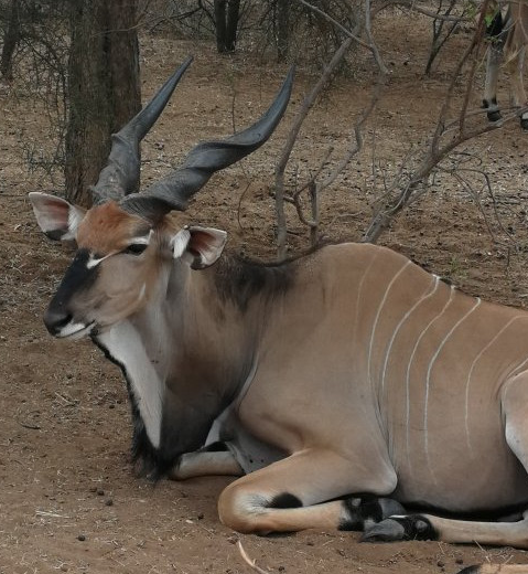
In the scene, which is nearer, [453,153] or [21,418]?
[21,418]

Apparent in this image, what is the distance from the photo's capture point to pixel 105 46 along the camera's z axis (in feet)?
33.5

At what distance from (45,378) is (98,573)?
9.96 feet

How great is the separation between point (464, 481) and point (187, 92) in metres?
10.9

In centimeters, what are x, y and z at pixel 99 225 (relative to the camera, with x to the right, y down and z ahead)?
(-44, -16, 669)

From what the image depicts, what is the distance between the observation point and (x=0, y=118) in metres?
15.8

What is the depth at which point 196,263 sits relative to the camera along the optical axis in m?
6.85

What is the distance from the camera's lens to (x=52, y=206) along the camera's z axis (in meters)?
6.97

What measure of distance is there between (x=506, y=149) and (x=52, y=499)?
9.58 m

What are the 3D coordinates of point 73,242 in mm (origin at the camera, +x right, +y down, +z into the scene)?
(-533, -125, 7009)

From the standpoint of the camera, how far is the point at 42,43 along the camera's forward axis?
1068cm

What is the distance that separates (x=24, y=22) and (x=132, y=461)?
3.92m

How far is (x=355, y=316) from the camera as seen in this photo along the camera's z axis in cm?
733

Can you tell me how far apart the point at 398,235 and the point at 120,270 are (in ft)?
17.2

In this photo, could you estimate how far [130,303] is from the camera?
674 cm

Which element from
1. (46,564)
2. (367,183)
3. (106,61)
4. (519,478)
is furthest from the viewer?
(367,183)

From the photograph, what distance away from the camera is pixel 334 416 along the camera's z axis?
701 cm

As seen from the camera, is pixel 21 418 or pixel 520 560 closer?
pixel 520 560

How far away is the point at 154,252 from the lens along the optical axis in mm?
6891

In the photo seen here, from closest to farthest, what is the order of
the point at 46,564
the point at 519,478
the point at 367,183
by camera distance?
the point at 46,564 < the point at 519,478 < the point at 367,183

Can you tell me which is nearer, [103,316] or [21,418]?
[103,316]

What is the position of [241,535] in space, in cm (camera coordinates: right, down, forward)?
(-6, 63, 638)

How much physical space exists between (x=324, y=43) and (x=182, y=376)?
4.45 meters
